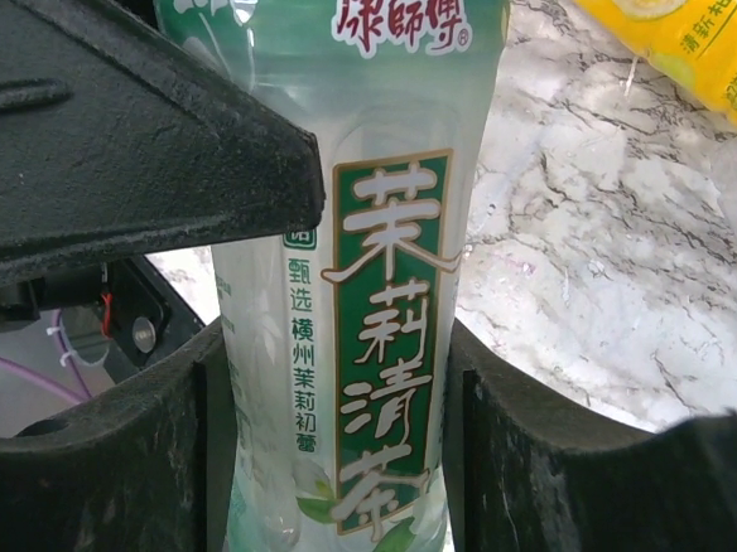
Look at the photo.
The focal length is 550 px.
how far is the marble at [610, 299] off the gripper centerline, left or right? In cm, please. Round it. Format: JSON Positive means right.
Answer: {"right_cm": 13}
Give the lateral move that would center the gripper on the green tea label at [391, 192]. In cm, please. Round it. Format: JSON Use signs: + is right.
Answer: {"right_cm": 1}
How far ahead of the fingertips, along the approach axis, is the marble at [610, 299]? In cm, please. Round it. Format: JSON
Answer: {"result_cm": 7}
